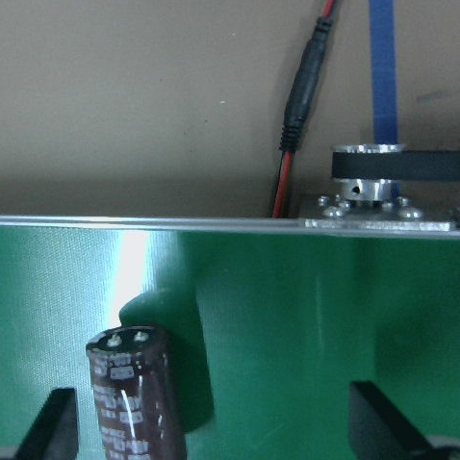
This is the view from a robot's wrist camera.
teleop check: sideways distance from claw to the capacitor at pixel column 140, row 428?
I'd say 25 mm left.
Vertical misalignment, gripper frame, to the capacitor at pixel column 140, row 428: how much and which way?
Should be 14 mm down.
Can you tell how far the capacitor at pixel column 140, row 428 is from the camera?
Estimated at 161 mm.
